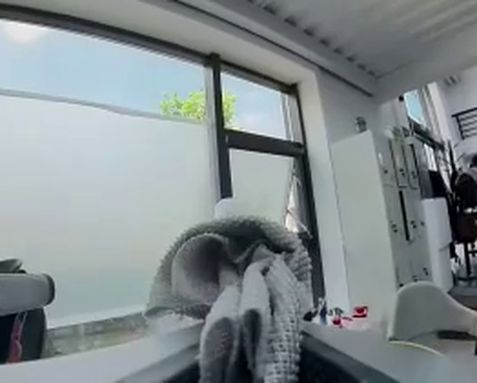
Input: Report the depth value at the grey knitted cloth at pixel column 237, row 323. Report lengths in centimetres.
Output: ~8.0 cm.
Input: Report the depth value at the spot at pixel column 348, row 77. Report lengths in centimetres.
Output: ~260.9 cm.
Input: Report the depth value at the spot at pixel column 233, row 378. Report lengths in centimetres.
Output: ~8.0 cm.
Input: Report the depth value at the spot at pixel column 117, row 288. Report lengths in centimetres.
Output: ~147.9 cm.
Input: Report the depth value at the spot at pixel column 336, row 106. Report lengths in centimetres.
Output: ~245.2 cm.
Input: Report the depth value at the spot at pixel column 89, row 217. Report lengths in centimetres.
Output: ~145.5 cm.
